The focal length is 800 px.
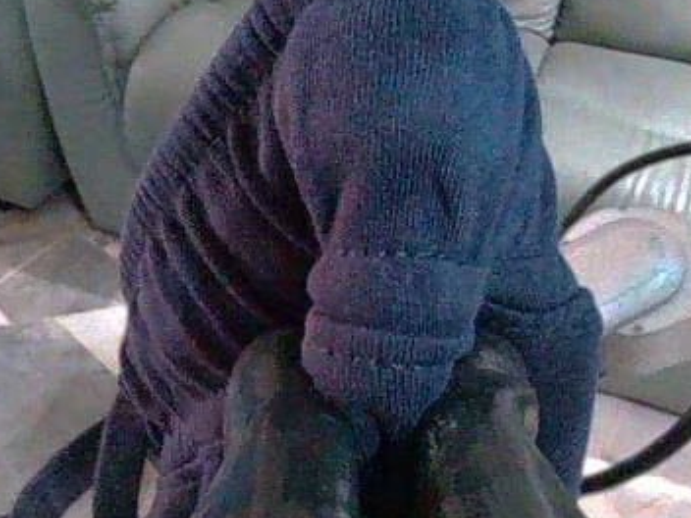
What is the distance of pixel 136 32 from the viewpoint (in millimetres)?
1134

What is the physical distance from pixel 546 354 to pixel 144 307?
0.214ft

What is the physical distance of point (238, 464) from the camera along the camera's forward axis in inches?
2.60

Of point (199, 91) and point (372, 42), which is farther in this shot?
point (199, 91)

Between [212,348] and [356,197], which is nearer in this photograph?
[356,197]

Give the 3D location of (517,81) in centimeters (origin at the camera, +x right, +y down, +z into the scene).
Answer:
(1.8, -1.9, 8.7)

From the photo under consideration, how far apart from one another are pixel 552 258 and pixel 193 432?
0.061m

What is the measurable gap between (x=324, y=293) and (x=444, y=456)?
1.9 cm

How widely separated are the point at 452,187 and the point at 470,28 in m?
0.018

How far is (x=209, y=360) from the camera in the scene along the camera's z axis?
0.395ft

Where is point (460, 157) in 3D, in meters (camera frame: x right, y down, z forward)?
(0.011, -0.009, 0.076)

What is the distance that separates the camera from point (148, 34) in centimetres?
116.1

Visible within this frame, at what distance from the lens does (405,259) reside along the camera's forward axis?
0.244 feet

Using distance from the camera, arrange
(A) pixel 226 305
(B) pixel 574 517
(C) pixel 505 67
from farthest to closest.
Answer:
(A) pixel 226 305
(C) pixel 505 67
(B) pixel 574 517

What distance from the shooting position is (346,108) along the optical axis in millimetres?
78

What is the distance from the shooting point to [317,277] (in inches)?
3.04

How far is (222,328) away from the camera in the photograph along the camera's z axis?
0.118 meters

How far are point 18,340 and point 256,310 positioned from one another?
1.298 metres

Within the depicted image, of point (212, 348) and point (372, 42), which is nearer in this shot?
point (372, 42)

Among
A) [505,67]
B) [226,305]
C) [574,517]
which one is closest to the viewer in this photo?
[574,517]

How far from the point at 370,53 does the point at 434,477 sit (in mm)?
41

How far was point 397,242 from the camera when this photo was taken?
0.075 m

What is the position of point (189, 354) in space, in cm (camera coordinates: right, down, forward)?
(-2.4, 1.5, 12.3)
